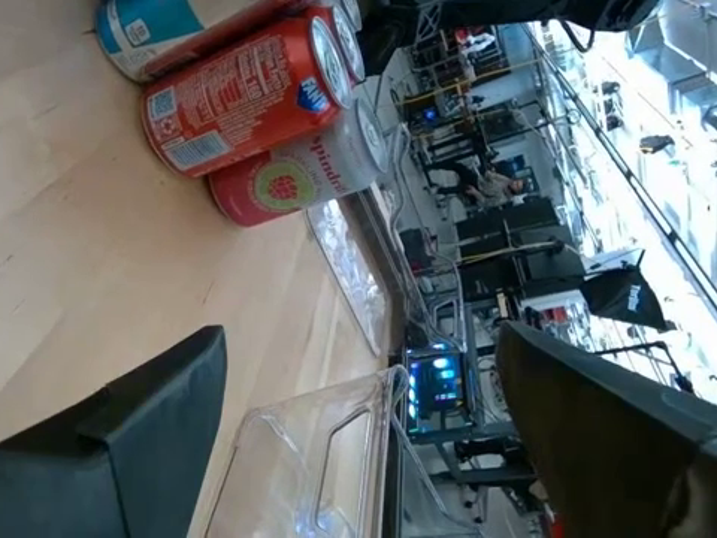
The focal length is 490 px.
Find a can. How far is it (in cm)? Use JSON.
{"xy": [265, 91], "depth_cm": 26.4}
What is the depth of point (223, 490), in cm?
28.3
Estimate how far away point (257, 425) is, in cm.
33.0
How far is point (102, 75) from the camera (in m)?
0.28
